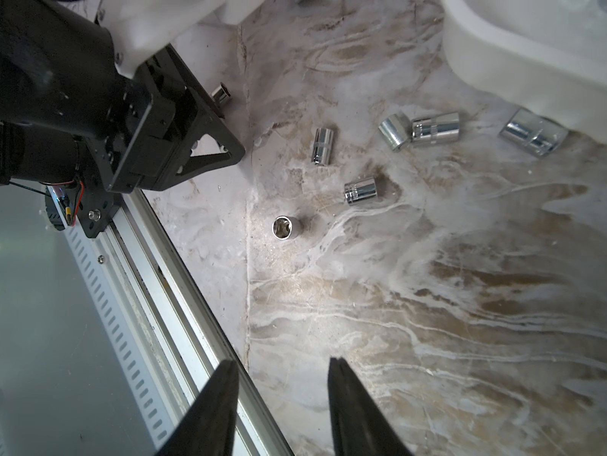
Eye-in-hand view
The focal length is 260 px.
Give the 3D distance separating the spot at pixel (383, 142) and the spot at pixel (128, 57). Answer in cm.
About 16.3 centimeters.
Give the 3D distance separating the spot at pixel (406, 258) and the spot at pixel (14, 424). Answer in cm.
About 62.1 centimeters.
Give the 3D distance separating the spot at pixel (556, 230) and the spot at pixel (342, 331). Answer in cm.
About 14.2 centimeters.
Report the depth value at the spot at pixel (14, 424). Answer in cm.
About 37.0 centimeters.
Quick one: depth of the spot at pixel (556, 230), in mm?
About 158 millimeters.
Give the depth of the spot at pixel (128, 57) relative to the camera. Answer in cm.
About 12.4 centimeters.
